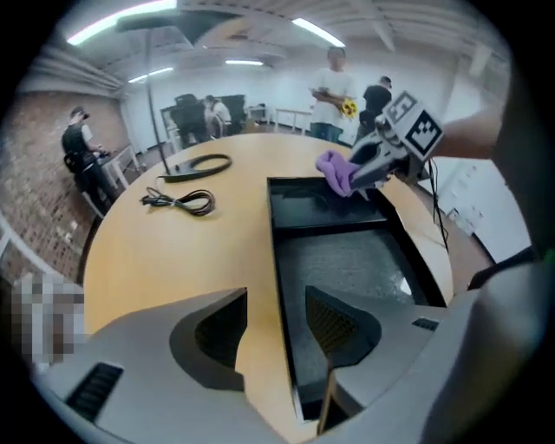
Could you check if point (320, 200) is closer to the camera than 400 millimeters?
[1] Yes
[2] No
[1] Yes
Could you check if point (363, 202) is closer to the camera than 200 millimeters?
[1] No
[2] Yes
[1] No
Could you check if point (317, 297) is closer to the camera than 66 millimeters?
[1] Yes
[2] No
[2] No
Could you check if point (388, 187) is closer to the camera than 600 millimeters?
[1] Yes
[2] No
[1] Yes
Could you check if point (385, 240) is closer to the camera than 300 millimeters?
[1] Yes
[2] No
[1] Yes
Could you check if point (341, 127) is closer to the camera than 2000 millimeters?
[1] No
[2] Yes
[2] Yes
